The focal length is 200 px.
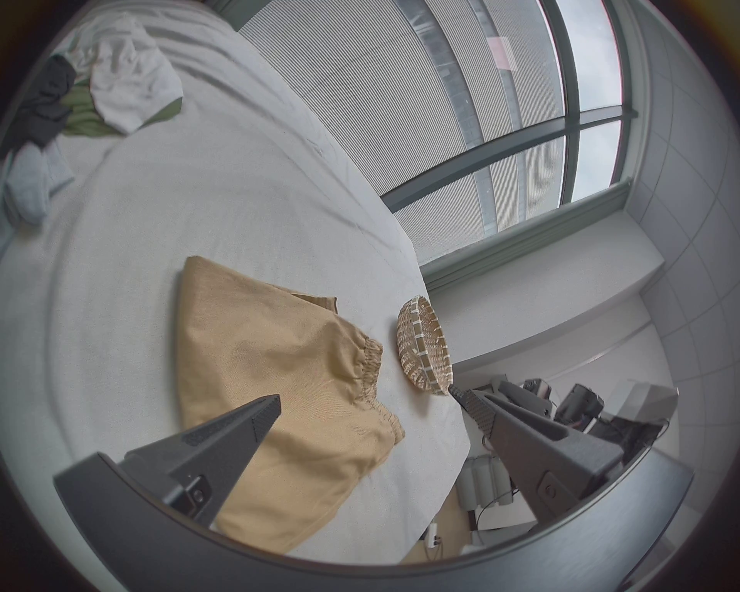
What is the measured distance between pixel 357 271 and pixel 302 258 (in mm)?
167

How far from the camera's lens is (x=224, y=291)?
5.86 inches

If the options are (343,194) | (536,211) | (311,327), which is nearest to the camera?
(311,327)

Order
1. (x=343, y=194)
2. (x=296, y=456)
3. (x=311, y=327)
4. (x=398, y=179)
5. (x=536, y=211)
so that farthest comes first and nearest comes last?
1. (x=536, y=211)
2. (x=398, y=179)
3. (x=343, y=194)
4. (x=311, y=327)
5. (x=296, y=456)

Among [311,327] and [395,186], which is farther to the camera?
[395,186]

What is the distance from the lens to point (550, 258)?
150.5 cm

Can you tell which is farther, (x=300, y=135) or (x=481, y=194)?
(x=481, y=194)

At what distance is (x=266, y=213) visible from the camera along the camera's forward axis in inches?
10.02

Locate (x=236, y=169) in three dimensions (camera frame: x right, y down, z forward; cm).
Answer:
(-18.9, -18.2, 22.2)

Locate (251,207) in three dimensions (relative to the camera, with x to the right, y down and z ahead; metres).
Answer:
(-0.159, -0.121, 0.233)

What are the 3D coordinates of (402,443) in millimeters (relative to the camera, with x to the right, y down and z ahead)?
(63, 277, 323)

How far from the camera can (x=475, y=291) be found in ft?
5.91

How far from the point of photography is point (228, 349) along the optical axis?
0.13m

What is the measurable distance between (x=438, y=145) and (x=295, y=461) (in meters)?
1.50

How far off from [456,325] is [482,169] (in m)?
1.34

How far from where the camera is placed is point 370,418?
0.21m

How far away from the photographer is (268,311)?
0.592ft

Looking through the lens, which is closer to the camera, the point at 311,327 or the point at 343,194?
the point at 311,327

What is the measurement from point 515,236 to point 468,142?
905 millimetres

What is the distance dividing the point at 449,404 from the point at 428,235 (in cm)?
125.5

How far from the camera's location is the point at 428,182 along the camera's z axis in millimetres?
1161

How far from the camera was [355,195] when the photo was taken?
2.194 feet

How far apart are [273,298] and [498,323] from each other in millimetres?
1934
